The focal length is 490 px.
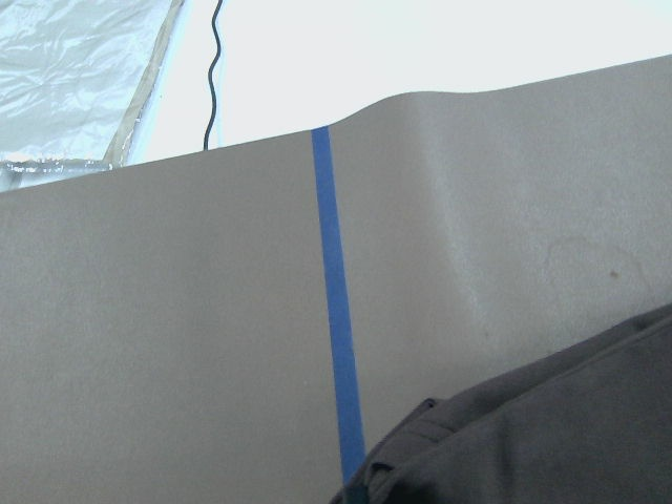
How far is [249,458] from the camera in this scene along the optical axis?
0.20 meters

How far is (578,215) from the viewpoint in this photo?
0.23 metres

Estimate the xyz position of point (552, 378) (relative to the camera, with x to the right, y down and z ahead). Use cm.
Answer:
(8.5, 4.9, 19.3)

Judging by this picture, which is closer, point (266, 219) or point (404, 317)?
point (404, 317)

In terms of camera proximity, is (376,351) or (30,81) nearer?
(376,351)

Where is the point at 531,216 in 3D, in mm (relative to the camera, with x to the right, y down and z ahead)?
(92, -18, 232)

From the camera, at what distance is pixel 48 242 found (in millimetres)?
281

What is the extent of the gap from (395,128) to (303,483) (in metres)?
0.18

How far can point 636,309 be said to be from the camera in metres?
0.20

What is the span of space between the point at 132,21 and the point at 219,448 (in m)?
0.50

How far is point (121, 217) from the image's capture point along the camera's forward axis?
0.915 ft

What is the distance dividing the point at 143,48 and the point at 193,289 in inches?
14.52

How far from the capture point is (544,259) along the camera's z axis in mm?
220

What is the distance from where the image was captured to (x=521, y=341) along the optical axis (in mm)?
205

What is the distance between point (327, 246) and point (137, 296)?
102mm

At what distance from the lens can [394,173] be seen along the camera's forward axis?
25.8 cm

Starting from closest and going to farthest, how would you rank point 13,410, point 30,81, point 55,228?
point 13,410 → point 55,228 → point 30,81

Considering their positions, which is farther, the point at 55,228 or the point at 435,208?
the point at 55,228

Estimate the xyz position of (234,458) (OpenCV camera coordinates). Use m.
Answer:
(-0.043, 0.086, 0.205)

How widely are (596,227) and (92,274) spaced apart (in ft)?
0.84

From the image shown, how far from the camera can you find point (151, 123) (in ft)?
1.51

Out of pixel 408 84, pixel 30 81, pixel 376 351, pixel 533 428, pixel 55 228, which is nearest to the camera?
pixel 533 428

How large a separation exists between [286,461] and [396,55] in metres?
0.37
